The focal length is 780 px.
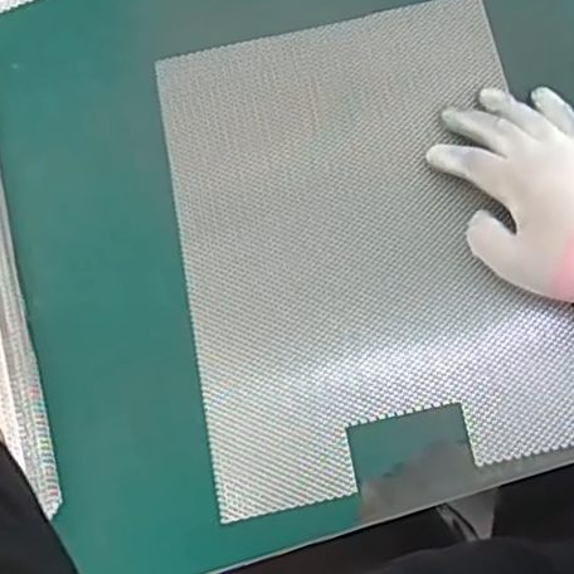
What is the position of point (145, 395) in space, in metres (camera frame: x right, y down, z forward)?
(-0.092, 0.071, 0.543)

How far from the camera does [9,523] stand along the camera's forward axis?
0.934ft

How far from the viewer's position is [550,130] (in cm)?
50.0

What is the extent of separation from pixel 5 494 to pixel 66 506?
243 mm

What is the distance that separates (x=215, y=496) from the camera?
0.516m

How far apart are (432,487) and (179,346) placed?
7.48 inches

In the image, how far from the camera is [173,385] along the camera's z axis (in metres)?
0.539

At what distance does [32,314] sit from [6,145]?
12.8 centimetres

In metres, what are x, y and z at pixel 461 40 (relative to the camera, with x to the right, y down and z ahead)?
(0.129, -0.182, 0.556)

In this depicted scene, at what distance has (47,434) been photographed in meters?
0.538

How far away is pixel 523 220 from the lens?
480 millimetres

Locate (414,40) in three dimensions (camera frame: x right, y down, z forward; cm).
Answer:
(9.5, -18.3, 56.3)

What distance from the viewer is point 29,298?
56.3 cm

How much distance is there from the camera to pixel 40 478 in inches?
20.65

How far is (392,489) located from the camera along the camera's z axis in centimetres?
49.9
